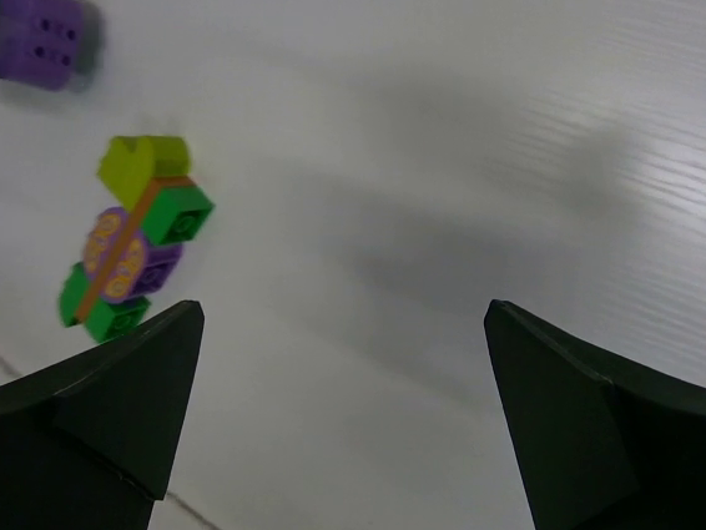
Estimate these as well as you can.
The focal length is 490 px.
(1) If a flashlight at the green brick at [177, 213] were aimed straight at the purple brick at [39, 23], which way across the photo would its beam point, left or right?
Solution: Left.
(2) Camera's view: is rightward or leftward the way to push the purple brick at [39, 23] so it ends up touching the green brick at [177, 213]?
Solution: Rightward.
